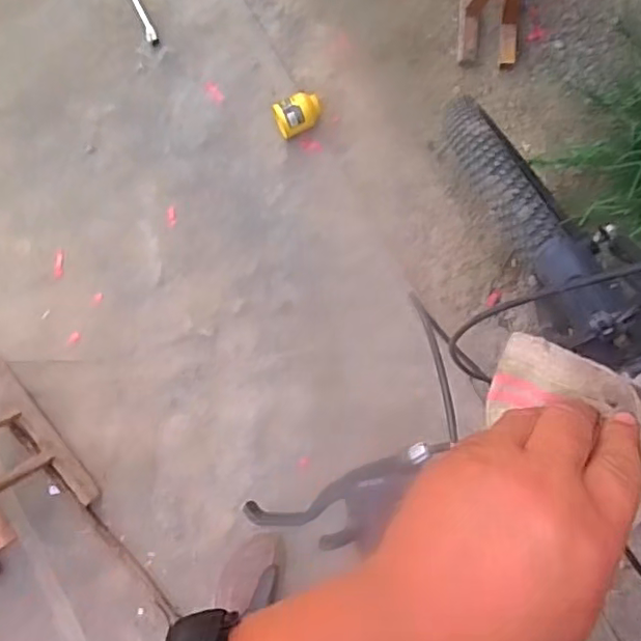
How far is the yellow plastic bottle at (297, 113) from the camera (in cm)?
109.9
